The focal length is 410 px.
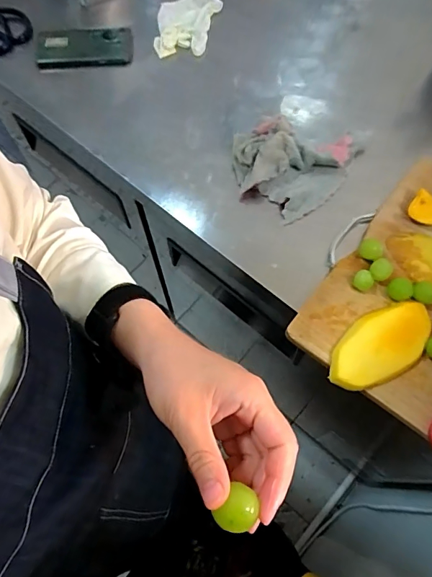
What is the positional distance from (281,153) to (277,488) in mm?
507

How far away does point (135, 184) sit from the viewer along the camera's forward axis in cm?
67.0

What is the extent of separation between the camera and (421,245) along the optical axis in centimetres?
57.4

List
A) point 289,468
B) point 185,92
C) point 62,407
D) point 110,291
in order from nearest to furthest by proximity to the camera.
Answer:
point 289,468 < point 62,407 < point 110,291 < point 185,92

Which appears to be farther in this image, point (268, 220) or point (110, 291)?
point (268, 220)

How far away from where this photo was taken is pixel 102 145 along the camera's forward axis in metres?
0.70

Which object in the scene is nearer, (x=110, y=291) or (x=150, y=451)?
(x=110, y=291)

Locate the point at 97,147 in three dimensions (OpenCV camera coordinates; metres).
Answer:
(-0.190, -0.218, 0.685)

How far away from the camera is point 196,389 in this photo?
241mm

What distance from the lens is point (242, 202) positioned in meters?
0.65

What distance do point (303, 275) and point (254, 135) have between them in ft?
0.77

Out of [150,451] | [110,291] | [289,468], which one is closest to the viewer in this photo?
[289,468]

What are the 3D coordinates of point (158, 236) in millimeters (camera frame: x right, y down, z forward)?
(-107, -90, 773)

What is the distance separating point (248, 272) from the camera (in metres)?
0.60

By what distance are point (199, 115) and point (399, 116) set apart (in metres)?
0.41

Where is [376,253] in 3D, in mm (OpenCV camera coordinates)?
(214, -42, 568)

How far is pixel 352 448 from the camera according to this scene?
91.3 cm

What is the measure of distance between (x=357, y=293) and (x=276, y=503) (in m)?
0.39

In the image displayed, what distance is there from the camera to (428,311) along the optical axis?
54.0cm

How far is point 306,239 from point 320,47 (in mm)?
379

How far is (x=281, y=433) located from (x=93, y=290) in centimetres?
17.6

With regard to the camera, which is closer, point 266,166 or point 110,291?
point 110,291

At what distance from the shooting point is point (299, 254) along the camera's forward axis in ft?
1.99
